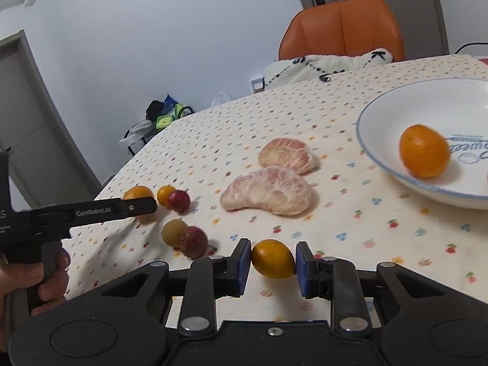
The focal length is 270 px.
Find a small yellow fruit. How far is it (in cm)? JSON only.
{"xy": [272, 260], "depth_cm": 12.7}
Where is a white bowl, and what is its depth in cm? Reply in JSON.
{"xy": [487, 121], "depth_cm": 21.0}
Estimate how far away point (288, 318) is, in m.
0.14
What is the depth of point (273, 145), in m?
0.29
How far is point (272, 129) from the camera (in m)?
0.38
